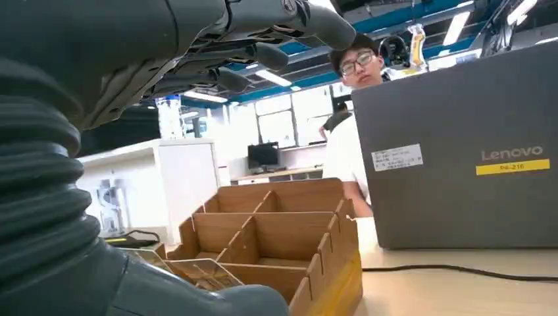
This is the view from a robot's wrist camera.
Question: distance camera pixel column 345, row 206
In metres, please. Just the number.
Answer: 0.288

